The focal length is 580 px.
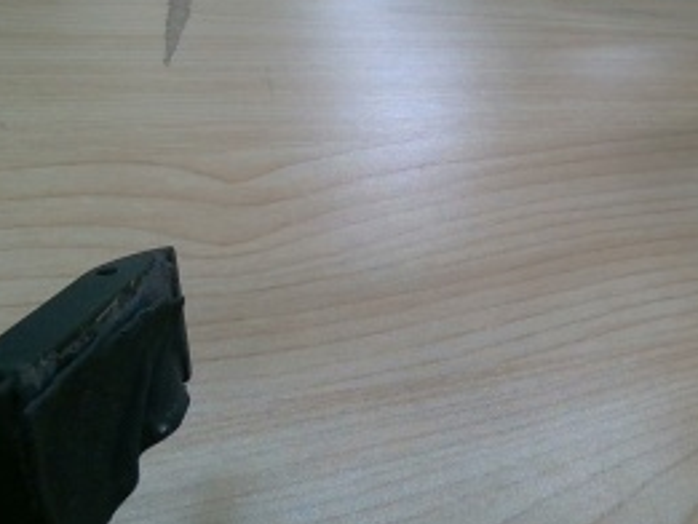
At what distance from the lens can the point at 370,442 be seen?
12.1 centimetres

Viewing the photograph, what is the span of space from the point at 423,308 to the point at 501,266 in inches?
1.14

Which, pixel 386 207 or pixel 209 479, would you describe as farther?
pixel 386 207

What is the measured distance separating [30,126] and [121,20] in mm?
73

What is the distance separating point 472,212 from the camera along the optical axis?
174 millimetres

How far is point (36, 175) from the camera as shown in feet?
0.563

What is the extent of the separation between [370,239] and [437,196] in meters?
0.030

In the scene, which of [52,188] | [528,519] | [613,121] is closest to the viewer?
[528,519]

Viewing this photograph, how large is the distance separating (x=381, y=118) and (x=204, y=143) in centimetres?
6.0

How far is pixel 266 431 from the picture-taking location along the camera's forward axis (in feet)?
0.396

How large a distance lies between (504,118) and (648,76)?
8.4cm

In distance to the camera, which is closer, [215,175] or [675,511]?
[675,511]

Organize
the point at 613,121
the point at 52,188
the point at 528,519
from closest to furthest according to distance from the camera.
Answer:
the point at 528,519
the point at 52,188
the point at 613,121

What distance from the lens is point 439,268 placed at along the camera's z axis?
0.516 feet

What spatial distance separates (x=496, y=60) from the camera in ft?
0.785

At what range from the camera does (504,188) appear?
184mm

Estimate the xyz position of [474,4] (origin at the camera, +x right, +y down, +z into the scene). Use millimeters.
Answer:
(61, -125, 273)

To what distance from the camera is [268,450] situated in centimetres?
11.8

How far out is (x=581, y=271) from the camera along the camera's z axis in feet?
0.528

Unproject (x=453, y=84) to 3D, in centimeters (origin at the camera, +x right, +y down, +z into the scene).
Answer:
(4.1, -7.0, 22.4)

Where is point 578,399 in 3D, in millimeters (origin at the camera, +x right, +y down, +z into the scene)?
(54, 33, 132)

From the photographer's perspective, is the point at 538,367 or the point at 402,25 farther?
the point at 402,25
